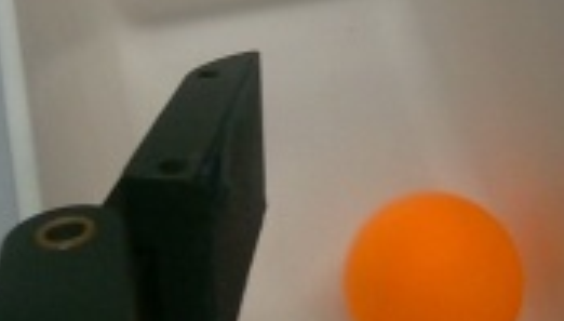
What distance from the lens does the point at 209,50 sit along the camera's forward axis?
8.22 inches

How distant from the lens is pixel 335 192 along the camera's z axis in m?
0.193

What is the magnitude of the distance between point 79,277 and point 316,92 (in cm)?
14.2

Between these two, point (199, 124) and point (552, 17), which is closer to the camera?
point (199, 124)

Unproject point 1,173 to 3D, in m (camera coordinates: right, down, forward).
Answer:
(-0.075, 0.003, 0.200)

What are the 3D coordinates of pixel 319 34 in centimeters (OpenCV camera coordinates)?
(1.2, -3.8, 21.1)

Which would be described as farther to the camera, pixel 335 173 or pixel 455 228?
pixel 335 173

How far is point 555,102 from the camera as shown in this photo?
0.445 feet

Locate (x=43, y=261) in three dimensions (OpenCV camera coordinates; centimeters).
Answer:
(-2.2, 0.9, 7.0)

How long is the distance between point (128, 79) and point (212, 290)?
0.440 feet

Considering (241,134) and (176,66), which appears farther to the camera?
(176,66)

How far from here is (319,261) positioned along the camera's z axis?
18.7 cm

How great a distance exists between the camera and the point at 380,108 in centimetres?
20.1

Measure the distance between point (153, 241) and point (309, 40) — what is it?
0.141m

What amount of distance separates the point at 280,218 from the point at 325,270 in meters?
0.018

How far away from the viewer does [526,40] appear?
142 millimetres

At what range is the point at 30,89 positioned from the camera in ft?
0.338

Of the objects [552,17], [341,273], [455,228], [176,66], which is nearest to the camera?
[552,17]

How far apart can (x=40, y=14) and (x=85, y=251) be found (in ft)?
0.230

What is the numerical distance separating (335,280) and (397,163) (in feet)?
0.120

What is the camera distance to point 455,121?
19.1 cm

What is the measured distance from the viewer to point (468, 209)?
16.9cm

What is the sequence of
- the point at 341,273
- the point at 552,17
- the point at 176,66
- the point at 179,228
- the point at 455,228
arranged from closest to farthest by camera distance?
the point at 179,228 → the point at 552,17 → the point at 455,228 → the point at 341,273 → the point at 176,66
